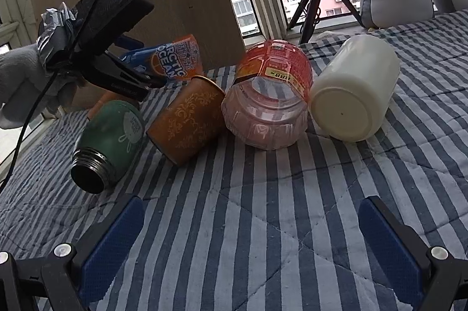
<question>Can the hand, opened 3 centimetres, get around the brown paper cup at 191,121?</question>
<answer>No</answer>
<question>i need the depth for the striped bedcover at 249,264</question>
<answer>15.2 centimetres</answer>
<question>The green flask at 111,140 is how far from the camera?</question>
<answer>26.6 centimetres</answer>
<question>Can you measure the green flask at 111,140 to the striped bedcover at 249,264?</question>
<answer>21.0 centimetres</answer>
<question>Can u tell how long the brown paper cup at 191,121 is</question>
<answer>9.1 centimetres</answer>
<question>Give me the range from the camera to the brown paper cup at 191,121.</question>
<answer>25.8 centimetres</answer>
